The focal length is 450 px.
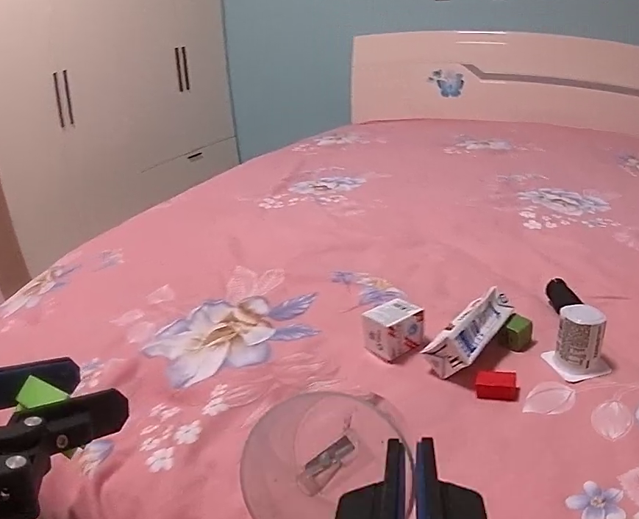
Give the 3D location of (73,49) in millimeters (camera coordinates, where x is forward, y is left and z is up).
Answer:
(1743, 1199, 1034)

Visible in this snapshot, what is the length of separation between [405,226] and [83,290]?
0.634 metres

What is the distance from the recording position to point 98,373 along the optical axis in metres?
0.530

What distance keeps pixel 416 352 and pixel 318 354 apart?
0.364ft

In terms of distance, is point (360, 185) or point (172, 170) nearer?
point (360, 185)

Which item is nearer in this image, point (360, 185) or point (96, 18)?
point (360, 185)

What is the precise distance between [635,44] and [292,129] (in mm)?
1922

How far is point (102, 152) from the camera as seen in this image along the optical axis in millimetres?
2035

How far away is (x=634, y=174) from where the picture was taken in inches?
44.95

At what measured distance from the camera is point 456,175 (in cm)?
117.5

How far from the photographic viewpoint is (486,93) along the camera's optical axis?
1.972m

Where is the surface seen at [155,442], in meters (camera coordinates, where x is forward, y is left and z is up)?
(0.406, 0.172, -0.172)

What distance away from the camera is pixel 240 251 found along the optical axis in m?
0.827

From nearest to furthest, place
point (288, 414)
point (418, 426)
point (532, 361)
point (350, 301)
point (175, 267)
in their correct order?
point (288, 414), point (418, 426), point (532, 361), point (350, 301), point (175, 267)

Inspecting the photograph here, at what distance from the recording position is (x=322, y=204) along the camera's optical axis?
3.404 ft

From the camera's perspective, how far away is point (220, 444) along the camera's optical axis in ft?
1.267

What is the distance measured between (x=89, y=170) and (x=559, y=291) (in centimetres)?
211.4
